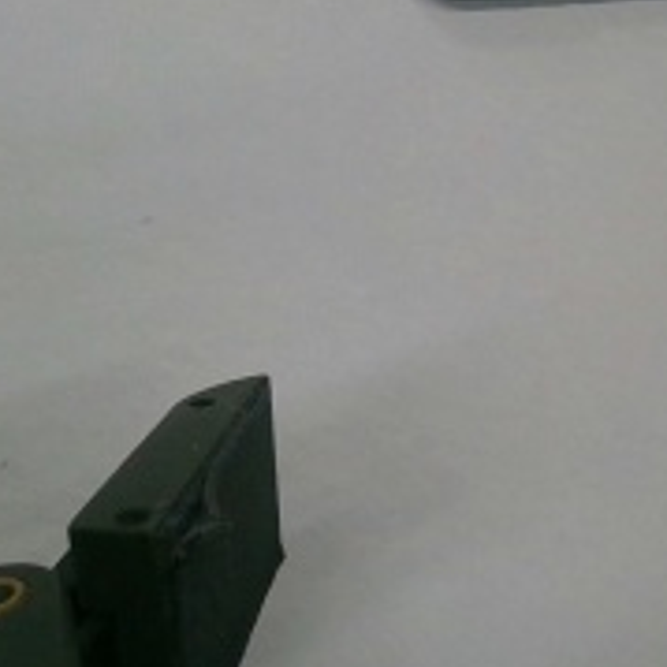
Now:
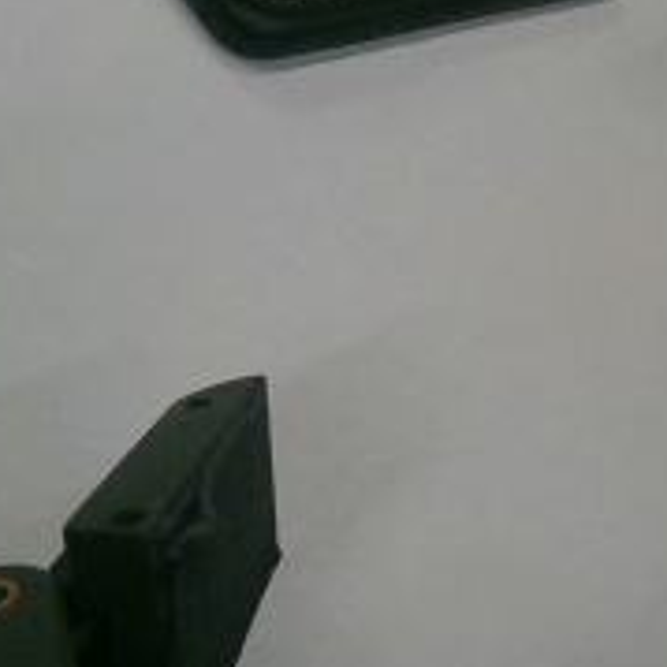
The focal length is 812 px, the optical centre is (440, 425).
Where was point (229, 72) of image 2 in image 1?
[416, 5]
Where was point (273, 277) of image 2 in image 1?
[447, 191]
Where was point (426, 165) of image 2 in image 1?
[593, 114]
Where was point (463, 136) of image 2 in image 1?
[629, 93]
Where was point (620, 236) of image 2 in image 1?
out of view
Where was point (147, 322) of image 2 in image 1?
[331, 211]
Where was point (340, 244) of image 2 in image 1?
[509, 172]
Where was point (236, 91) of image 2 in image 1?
[425, 23]
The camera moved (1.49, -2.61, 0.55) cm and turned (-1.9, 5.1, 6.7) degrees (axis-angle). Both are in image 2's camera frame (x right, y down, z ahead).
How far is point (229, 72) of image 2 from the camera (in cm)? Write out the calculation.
Match in image 1: (416, 5)
Lens distortion: small
Corrected for the turn = (416, 5) rotated by (1.9, -5.1, -6.7) degrees = (290, -24)
Shift in y = -24 - 72 = -96 px
Pixels from centre = -24 - 425 = -449 px
Depth = (focal length · move down - pixels from centre · move ahead) / shift = (812 · (-2.61) - (-449) · 0.55) / (-96) = (-2119.32 - (-246.95)) / (-96) = -1872.37 / (-96) = 19.5 cm
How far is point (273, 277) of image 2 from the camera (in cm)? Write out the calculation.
Match in image 1: (447, 191)
Lens distortion: small
Corrected for the turn = (447, 191) rotated by (1.9, -5.1, -6.7) degrees = (345, 165)
Shift in y = 165 - 277 = -112 px
Pixels from centre = 165 - 425 = -260 px
Depth = (focal length · move down - pixels from centre · move ahead) / shift = (812 · (-2.61) - (-260) · 0.55) / (-112) = (-2119.32 - (-143)) / (-112) = -1976.32 / (-112) = 17.6 cm
